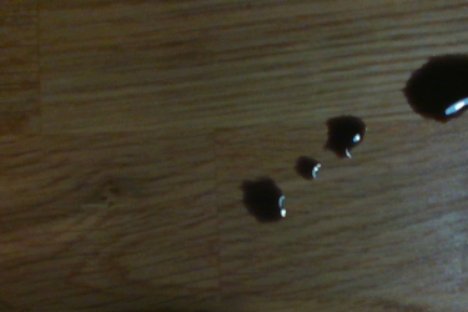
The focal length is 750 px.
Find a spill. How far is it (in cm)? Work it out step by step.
Pixel: (452, 84)
Endpoints: (451, 55), (451, 117)
Apparent size = 117 - 55 = 62 px
Actual size: about 1.7 cm
Distance = focal length * actual size / apparent size = 750 * 1.7 / 62 = 20.6 cm
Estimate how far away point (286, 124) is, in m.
0.208
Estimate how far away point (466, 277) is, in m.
0.206
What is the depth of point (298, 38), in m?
0.209
